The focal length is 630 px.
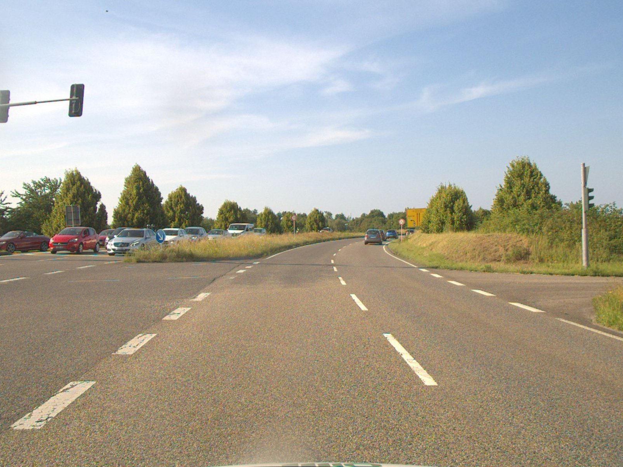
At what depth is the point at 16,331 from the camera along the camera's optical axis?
9.06 meters

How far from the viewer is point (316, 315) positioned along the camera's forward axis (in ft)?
36.8

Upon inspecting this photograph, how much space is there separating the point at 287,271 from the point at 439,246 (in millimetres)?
17701

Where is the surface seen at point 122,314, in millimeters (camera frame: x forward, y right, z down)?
(11181, -3374, 1375)

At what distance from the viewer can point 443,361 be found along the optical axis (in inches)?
296

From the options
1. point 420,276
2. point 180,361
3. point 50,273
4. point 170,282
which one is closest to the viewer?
point 180,361

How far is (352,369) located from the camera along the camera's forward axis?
699cm

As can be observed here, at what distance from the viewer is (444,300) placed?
1433cm

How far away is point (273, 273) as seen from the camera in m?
22.5

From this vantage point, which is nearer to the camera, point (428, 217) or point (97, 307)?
point (97, 307)

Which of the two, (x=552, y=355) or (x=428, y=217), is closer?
(x=552, y=355)

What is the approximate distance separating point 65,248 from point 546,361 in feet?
102

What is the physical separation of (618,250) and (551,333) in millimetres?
21436

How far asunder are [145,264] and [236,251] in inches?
299

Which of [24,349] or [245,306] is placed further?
[245,306]

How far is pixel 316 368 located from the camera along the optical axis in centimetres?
712

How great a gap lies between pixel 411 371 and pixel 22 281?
14004 millimetres

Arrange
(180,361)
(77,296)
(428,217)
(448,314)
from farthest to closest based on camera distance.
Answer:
(428,217) > (77,296) > (448,314) > (180,361)

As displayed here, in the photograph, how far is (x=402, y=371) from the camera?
6904 millimetres

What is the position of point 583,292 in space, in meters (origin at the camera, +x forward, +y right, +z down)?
(16.66, 7.12, 1.47)

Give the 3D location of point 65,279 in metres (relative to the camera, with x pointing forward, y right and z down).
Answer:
(18.41, -7.25, 1.28)

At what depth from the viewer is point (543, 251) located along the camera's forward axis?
29.1m

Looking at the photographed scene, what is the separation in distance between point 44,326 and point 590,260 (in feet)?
80.0
